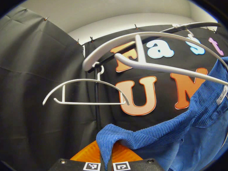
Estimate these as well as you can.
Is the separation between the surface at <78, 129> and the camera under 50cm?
No.

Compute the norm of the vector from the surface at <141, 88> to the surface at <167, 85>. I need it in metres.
Around 0.205m, point to point.

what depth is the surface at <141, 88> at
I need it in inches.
I'd estimate 27.2in.

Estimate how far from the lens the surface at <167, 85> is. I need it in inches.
The surface at <167, 85> sits about 24.2in away.

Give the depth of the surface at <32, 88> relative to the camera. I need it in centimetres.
Close to 37.6cm.

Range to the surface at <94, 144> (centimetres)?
Close to 9.9cm.

